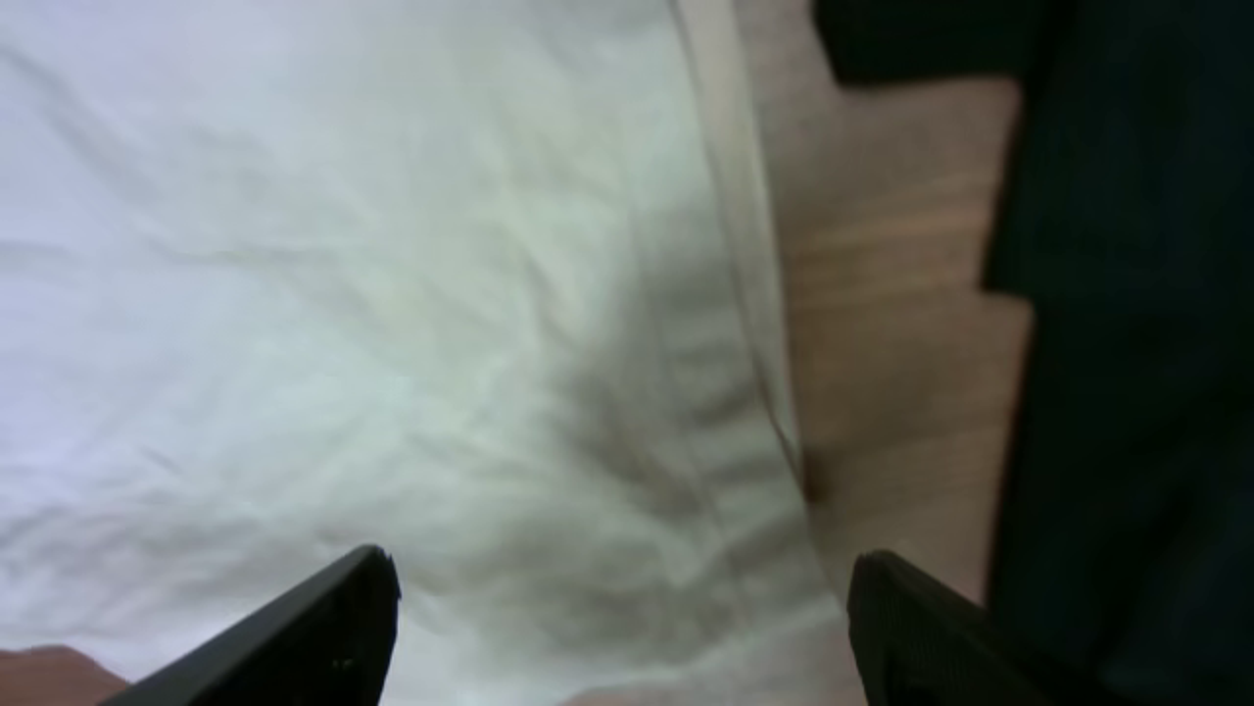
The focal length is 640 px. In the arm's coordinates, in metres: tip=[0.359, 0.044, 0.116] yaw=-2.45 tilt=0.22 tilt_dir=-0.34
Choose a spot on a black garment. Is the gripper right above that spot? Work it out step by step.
Black garment: at (1121, 585)
Going straight down, the gripper lands at: (664, 366)
Gap right in the image ≈ 0.150 m
Gap up in the image ≈ -0.065 m
Image right, in the arm's axes = (cos(yaw), sin(yaw)) = (cos(-2.45), sin(-2.45)) = (-0.770, -0.638)
Image up, in the arm's axes = (-sin(yaw), cos(yaw)) = (0.638, -0.770)
Move = gap right · image right + gap up · image up = 0.150 · (-0.770, -0.638) + (-0.065) · (0.638, -0.770) = (-0.157, -0.046) m
Target = tip + move = (0.359, 0.044) + (-0.157, -0.046) = (0.202, -0.002) m
Distance to move = √((-0.157)² + (-0.046)²) = 0.164 m
Lined up (within 0.02 m)? 0.164 ≥ 0.02, so no
